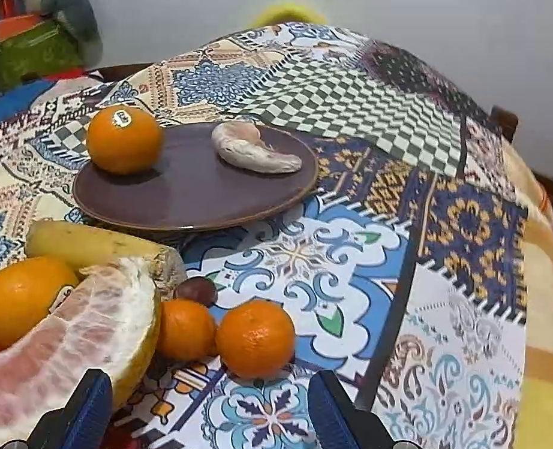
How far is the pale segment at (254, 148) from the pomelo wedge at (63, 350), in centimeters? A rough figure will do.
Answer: 22 cm.
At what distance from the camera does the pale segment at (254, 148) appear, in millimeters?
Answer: 295 mm.
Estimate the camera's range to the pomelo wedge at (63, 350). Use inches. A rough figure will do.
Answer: 5 in.
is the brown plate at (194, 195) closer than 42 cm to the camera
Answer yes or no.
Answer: Yes.
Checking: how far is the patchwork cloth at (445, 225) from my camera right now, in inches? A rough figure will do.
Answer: 11 in.
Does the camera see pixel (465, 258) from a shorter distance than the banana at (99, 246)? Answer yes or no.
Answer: No.
